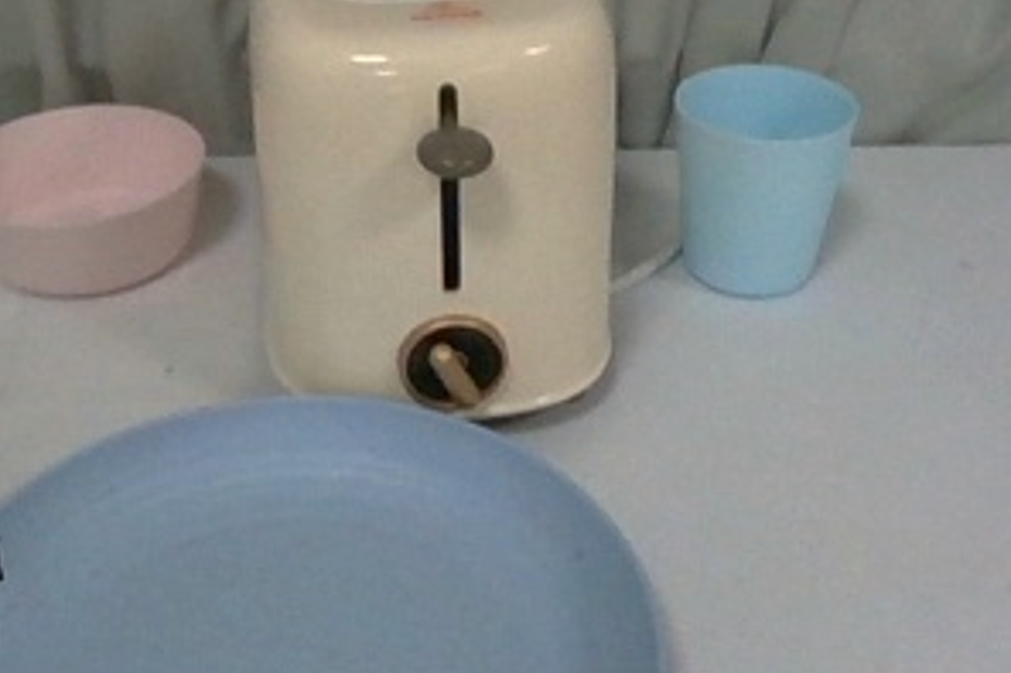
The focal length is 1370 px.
Question: Test: the light blue cup near 773,220 width greater than 0.12 m?
Answer: No

Question: The light blue cup near 773,220 — how long is it?
Answer: Taking its longest dimension, the light blue cup near 773,220 measures about 0.103 m.

Question: How far away from the viewer does the cream toaster near 432,117 sit?
Answer: The camera depth at the cream toaster near 432,117 is 0.447 m.

Question: When you look at this picture and think about how far things are from the camera, which would you say is nearer, the blue plate near 333,647 or the light blue cup near 773,220?
Answer: In the depth comparison of the blue plate near 333,647 and the light blue cup near 773,220, the closer one is the blue plate.

